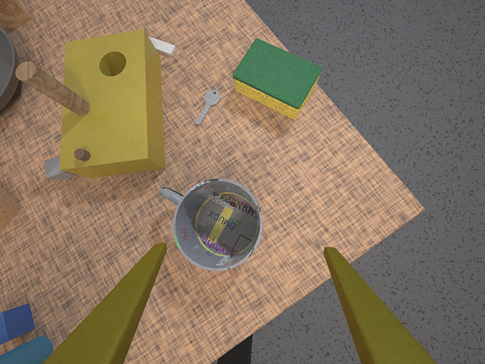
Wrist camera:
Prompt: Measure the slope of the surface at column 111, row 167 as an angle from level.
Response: About 89°.

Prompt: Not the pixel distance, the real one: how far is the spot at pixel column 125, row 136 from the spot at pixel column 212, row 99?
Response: About 4.6in.

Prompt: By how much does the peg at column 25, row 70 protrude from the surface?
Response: About 2.6in.

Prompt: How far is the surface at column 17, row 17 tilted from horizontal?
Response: About 90°.

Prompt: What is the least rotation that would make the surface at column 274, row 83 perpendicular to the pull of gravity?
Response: About 0°.

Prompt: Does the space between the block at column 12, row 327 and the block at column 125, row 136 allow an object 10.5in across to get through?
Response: No.

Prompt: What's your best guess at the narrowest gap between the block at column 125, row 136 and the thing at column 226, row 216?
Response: About 1.4in.

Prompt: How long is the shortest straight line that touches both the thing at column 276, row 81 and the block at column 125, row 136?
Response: About 3.9in.

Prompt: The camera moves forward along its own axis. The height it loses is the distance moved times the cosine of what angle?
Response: About 12°.

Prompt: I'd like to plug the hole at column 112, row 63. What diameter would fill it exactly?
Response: About 1.3in.

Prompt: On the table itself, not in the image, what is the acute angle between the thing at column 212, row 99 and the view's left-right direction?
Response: About 52°.

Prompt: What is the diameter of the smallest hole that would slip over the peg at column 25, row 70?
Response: About 0.7in.

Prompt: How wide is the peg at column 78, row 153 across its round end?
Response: About 0.5in.

